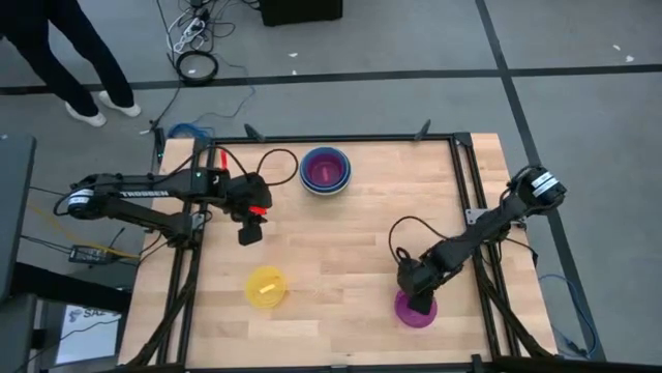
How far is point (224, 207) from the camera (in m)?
0.77
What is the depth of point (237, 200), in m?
0.74
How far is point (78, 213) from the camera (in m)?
0.69
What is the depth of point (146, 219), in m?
0.82
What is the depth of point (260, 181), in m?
0.76
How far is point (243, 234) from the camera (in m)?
0.81
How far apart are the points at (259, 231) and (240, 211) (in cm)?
6.6
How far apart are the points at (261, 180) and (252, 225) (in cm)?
12.4
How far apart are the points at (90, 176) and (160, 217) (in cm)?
20.4
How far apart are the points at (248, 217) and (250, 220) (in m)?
0.01
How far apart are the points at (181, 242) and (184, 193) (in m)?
0.30
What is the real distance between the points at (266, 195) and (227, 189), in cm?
11.1
